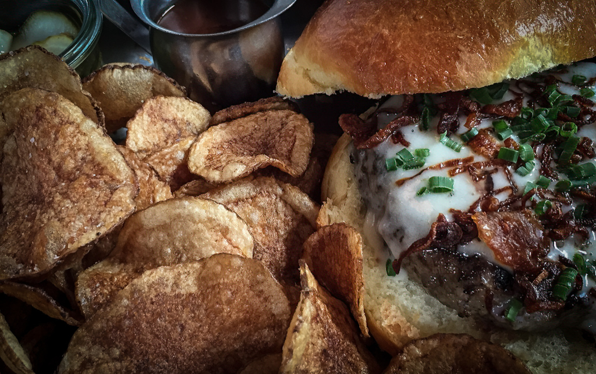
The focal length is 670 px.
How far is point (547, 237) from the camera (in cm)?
20.2
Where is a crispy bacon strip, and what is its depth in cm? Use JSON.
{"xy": [514, 238], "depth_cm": 20.0}
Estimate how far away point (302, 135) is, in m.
0.250
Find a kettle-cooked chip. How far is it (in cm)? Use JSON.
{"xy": [163, 246], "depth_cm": 22.0}
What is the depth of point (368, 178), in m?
0.232
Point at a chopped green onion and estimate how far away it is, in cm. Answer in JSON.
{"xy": [564, 283], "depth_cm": 19.4}
